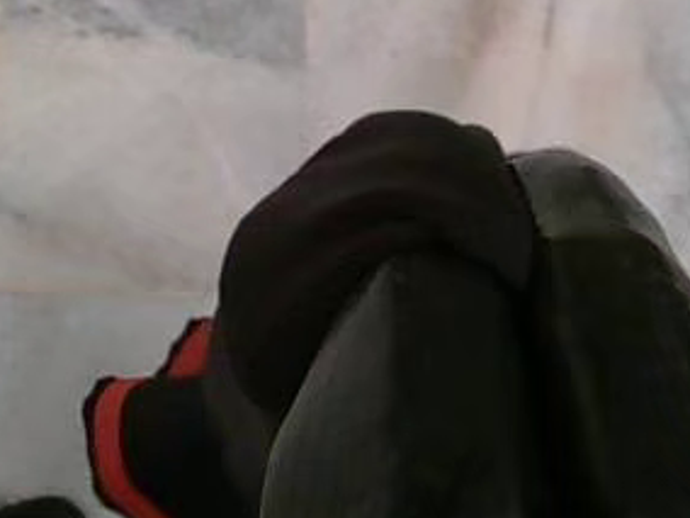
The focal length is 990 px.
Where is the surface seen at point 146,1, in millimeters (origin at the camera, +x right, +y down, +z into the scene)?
(-162, -211, 791)

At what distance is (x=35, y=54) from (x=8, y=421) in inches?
11.24

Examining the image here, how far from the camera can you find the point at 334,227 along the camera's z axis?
8.0 cm

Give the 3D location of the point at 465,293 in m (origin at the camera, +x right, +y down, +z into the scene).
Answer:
(0.009, 0.002, 0.070)

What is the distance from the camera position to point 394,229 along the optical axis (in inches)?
3.02

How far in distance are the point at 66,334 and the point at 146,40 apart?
0.242 metres

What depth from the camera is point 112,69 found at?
78.0cm

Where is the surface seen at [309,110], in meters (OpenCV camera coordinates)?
(-0.028, -0.120, 0.791)

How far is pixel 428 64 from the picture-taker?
0.808 metres

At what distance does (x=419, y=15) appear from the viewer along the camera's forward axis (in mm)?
814

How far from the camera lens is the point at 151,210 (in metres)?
0.765

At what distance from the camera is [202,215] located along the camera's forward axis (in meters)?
0.768

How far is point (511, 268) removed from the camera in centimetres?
7.4

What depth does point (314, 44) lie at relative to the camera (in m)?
0.800
